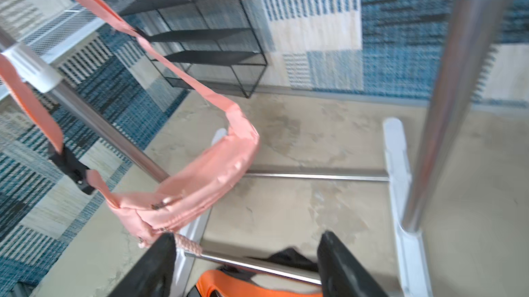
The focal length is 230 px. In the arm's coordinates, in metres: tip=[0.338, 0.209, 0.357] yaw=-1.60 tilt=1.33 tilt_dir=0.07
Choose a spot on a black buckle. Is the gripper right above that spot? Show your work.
Black buckle: pixel (64, 159)
Where the gripper would land: below the image
Offset right in the image ≈ -0.209 m
Offset up in the image ≈ 0.112 m
Image right, in the arm's axes = (cos(yaw), sin(yaw)) = (cos(-1.60), sin(-1.60)) = (-0.029, -1.000)
Image up, in the arm's axes = (-sin(yaw), cos(yaw)) = (1.000, -0.029)
Move = offset right × image right + offset up × image up = -0.209 × (-0.029, -1.000) + 0.112 × (1.000, -0.029) = (0.118, 0.206) m
Goal = tip + move = (0.338, 0.209) + (0.118, 0.206) = (0.456, 0.415) m
Distance to move = √(0.118² + 0.206²) = 0.237 m
Lined up (within 0.02 m)? 0.237 ≥ 0.02, so no
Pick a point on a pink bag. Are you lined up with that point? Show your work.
Pink bag: pixel (151, 213)
Where the gripper would land: below the image
Offset right in the image ≈ -0.181 m
Offset up in the image ≈ 0.105 m
Image right, in the arm's axes = (cos(yaw), sin(yaw)) = (cos(-1.60), sin(-1.60)) = (-0.029, -1.000)
Image up, in the arm's axes = (-sin(yaw), cos(yaw)) = (1.000, -0.029)
Move = offset right × image right + offset up × image up = -0.181 × (-0.029, -1.000) + 0.105 × (1.000, -0.029) = (0.110, 0.178) m
Goal = tip + move = (0.338, 0.209) + (0.110, 0.178) = (0.448, 0.387) m
Distance to move = √(0.110² + 0.178²) = 0.209 m
Lined up (within 0.02 m)? 0.209 ≥ 0.02, so no
